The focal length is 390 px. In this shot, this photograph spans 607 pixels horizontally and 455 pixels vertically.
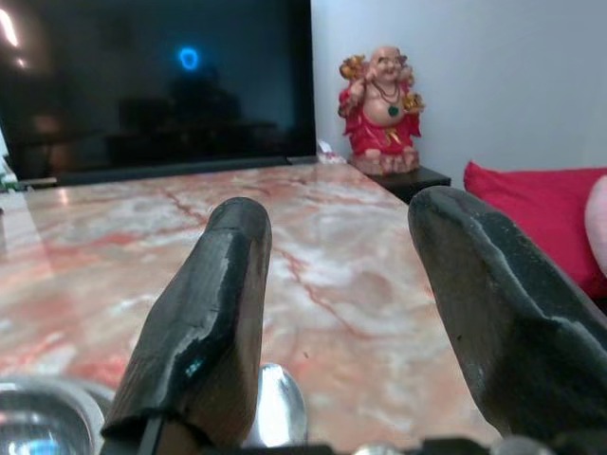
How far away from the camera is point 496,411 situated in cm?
7.0

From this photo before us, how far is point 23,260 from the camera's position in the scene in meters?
0.455

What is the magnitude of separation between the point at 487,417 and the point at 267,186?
65.3cm

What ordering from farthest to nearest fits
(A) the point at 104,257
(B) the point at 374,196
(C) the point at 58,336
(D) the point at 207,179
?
(D) the point at 207,179
(B) the point at 374,196
(A) the point at 104,257
(C) the point at 58,336

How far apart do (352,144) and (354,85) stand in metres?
0.202

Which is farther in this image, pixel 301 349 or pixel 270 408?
pixel 301 349

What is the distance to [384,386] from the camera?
235 millimetres

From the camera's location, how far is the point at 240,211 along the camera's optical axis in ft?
0.283

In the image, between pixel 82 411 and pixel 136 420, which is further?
pixel 82 411

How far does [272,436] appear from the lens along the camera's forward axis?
0.610 ft

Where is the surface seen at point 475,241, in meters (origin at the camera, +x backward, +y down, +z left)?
(-0.069, 0.003, -0.032)

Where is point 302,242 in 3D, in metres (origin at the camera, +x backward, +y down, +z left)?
(-0.449, 0.021, -0.001)

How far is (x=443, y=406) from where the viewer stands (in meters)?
0.217

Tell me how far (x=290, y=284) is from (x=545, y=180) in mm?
791

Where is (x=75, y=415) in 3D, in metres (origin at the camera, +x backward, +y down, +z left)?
(-0.169, 0.084, 0.100)

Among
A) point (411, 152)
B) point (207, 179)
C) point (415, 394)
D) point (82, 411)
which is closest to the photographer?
point (82, 411)

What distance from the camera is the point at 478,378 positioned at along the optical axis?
0.071 meters

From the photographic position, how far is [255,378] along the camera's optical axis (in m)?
0.073

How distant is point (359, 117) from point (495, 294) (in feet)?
4.396

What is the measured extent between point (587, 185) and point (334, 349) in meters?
0.885

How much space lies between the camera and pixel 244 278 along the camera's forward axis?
0.211 feet

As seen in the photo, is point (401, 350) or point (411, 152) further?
point (411, 152)

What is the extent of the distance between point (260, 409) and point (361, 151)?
4.054 feet
